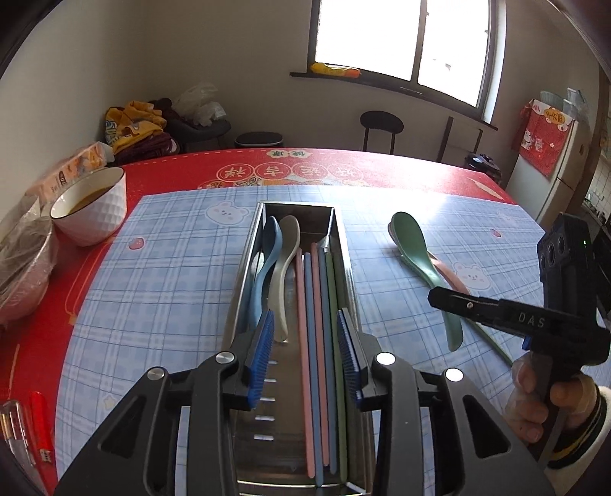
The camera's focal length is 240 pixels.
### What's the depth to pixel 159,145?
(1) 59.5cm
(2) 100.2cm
1

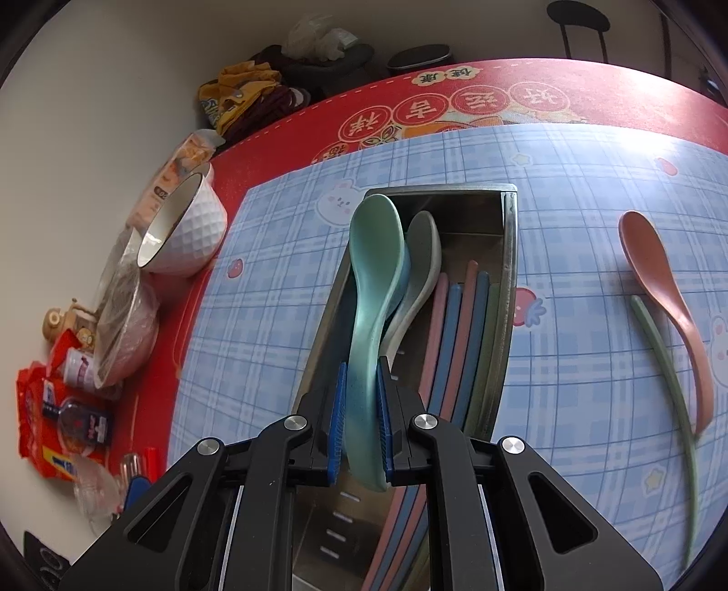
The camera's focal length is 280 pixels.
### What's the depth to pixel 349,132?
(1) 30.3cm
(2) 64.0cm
1

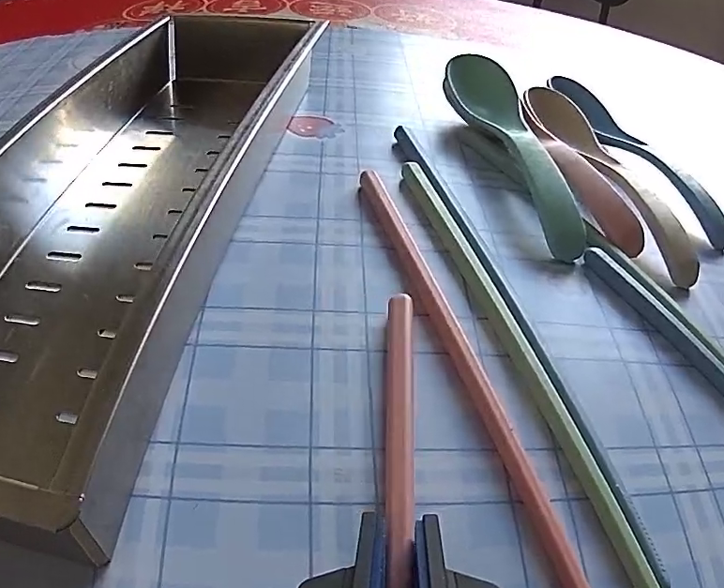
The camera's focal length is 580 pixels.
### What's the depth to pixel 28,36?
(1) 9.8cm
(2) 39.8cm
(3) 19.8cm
2

